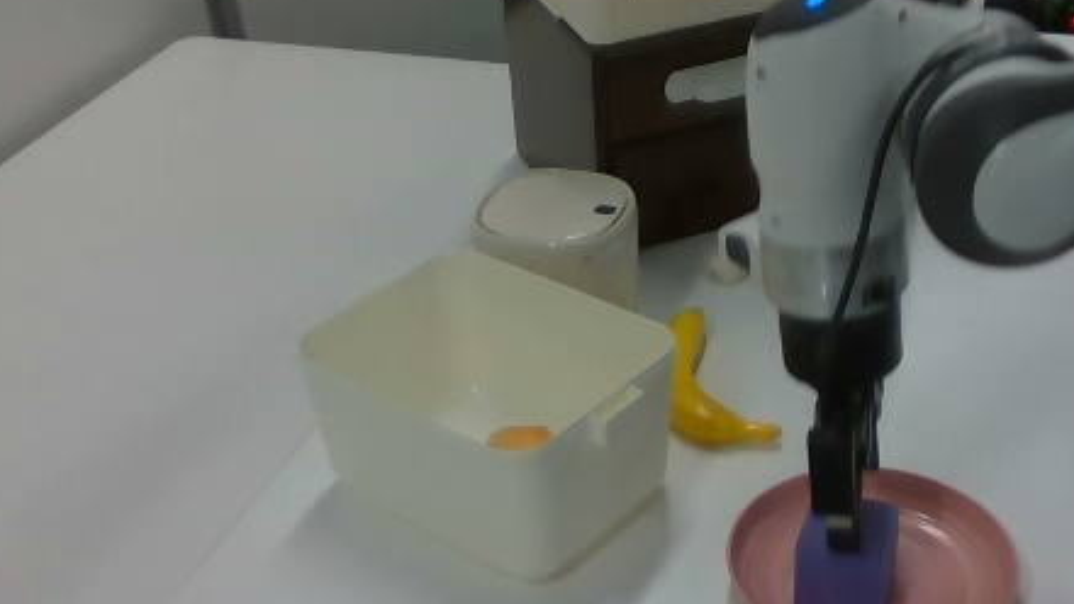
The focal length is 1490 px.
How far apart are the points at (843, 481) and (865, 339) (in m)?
0.086
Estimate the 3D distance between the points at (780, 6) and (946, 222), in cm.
15.8
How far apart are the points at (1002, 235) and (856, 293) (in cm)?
12.6
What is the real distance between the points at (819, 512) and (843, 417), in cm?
6.0
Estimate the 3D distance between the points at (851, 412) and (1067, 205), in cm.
21.4
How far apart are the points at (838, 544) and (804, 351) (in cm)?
13.2
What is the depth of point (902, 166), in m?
0.846
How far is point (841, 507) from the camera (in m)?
0.910
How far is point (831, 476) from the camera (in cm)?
90.0
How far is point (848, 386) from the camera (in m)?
0.901
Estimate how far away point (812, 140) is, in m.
0.811
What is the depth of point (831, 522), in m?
0.938
